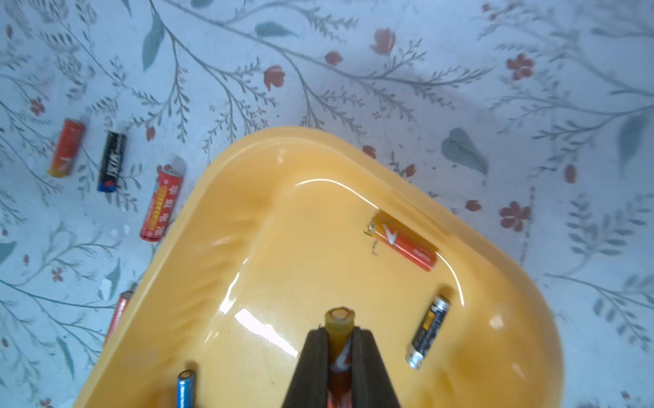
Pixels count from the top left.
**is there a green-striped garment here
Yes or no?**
no

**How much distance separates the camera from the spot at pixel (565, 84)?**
It's roughly 14.2 cm from the lens.

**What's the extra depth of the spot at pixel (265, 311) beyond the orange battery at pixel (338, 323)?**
Looks like 9.3 cm.

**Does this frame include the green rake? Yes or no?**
no

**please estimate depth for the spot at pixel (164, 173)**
18.7 cm, roughly.

